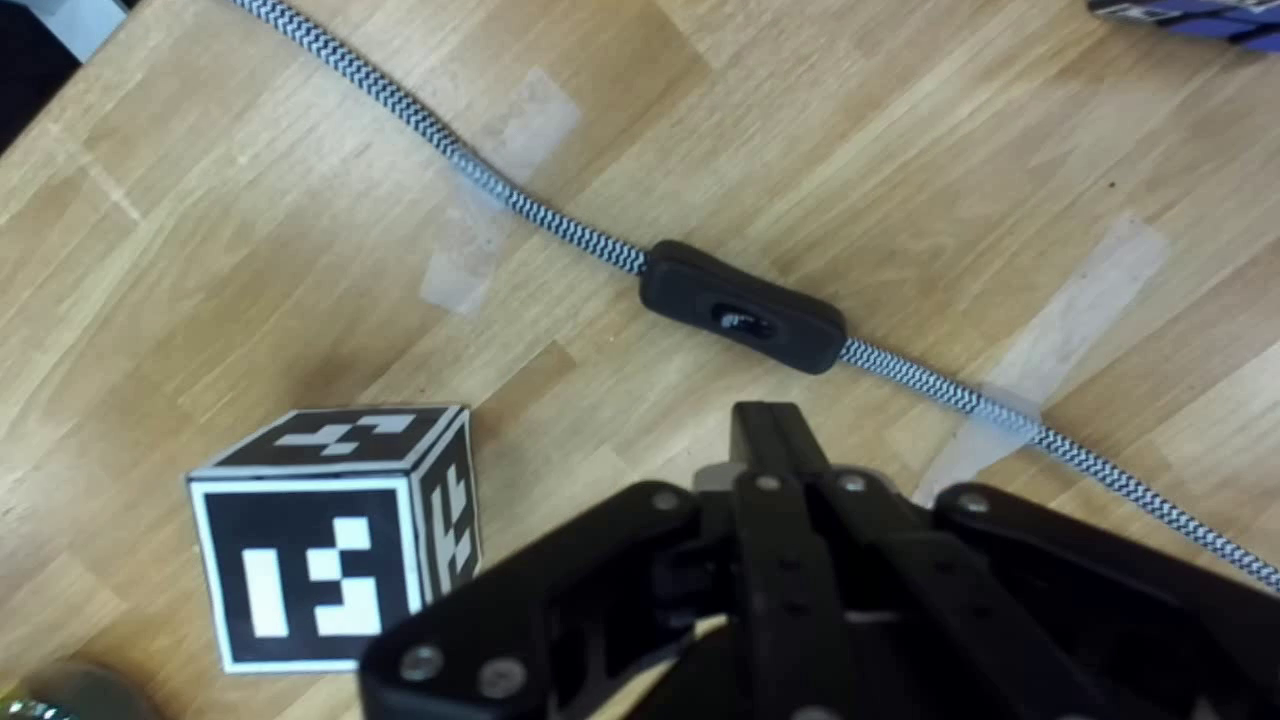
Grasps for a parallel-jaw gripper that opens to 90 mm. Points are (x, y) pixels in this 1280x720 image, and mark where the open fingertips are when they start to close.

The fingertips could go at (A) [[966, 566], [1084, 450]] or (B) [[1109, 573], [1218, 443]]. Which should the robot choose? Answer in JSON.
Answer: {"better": "B", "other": "misses"}

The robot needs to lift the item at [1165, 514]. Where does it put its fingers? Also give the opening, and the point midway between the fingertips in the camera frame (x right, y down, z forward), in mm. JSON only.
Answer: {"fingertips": [[1123, 541], [1186, 466]], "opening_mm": 29, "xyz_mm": [154, 42, 220]}

